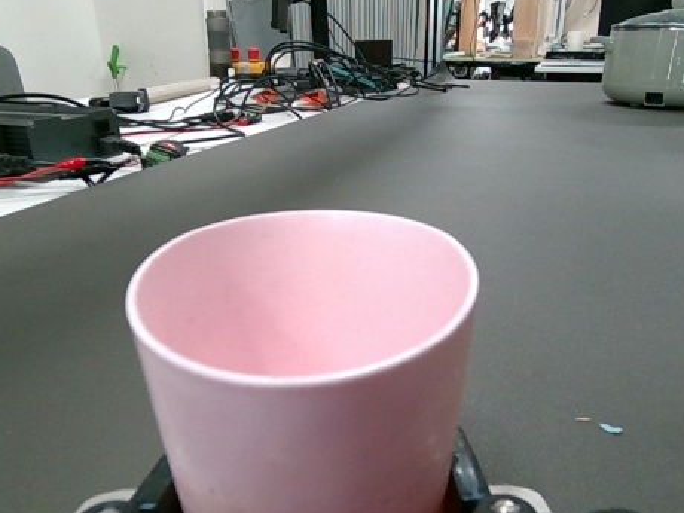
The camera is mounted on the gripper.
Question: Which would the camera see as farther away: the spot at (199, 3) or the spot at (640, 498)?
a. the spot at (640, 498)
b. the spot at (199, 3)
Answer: b.

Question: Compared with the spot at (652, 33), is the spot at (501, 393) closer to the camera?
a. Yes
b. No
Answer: a.

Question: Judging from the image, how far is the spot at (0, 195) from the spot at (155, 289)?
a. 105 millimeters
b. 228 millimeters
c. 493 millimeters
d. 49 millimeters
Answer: c.

